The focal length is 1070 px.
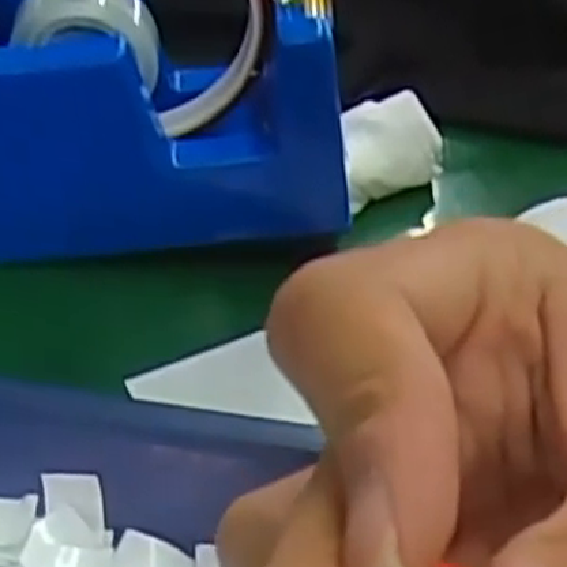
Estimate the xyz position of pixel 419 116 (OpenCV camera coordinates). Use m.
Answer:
(0.048, -0.059, 0.383)

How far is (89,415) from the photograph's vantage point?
0.271m

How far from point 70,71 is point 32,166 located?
0.038m

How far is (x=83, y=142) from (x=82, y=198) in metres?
0.022

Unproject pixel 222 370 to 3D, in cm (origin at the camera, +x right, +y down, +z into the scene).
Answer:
(-1.9, 2.7, 33.0)

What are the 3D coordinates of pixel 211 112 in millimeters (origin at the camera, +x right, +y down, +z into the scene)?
(-22, -53, 336)

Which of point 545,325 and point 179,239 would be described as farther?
point 179,239

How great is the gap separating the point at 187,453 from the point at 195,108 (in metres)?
0.120

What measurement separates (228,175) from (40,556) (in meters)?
0.131

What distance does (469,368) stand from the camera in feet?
0.517

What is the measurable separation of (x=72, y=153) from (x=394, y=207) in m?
0.125

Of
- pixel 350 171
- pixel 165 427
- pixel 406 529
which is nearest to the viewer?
pixel 406 529

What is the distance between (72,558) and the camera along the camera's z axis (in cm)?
26.4

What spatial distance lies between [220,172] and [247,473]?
10.2 cm

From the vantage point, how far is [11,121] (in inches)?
12.52

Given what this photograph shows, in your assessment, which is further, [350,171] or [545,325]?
[350,171]

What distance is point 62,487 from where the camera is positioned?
26.9 centimetres

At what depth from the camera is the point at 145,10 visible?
1.054ft

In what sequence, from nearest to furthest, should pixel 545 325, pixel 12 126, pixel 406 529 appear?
pixel 406 529
pixel 545 325
pixel 12 126

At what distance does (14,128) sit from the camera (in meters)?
0.320

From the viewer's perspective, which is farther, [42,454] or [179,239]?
[179,239]

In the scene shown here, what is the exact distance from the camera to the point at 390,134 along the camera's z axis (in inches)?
14.92

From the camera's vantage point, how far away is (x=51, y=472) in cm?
27.3
